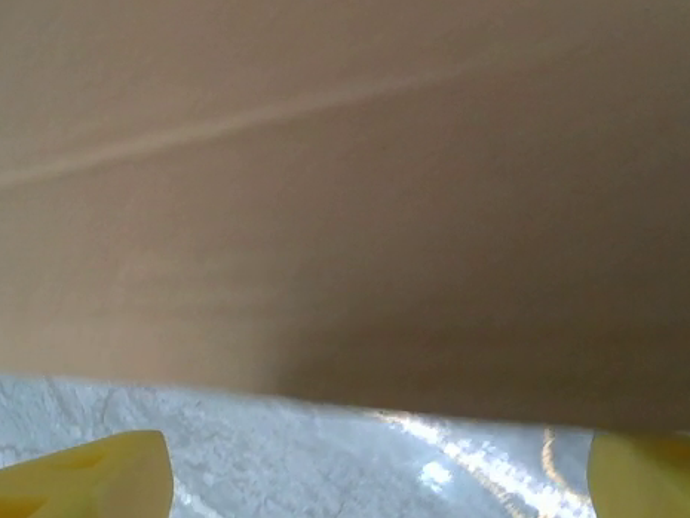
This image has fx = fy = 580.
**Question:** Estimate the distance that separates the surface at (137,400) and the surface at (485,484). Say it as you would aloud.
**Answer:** one hundred forty-one millimetres

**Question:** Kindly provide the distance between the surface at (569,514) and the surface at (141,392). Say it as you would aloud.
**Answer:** one hundred sixty-two millimetres

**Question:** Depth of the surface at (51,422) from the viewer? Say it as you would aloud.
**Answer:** two hundred sixty-five millimetres

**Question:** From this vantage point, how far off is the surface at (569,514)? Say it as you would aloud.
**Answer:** one hundred forty-eight millimetres

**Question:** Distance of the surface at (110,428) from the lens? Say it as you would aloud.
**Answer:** two hundred forty-four millimetres

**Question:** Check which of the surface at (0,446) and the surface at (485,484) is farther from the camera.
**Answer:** the surface at (0,446)

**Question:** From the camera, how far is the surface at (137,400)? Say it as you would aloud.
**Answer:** two hundred thirty-four millimetres

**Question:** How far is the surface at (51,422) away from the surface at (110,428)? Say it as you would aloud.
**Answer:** forty-one millimetres

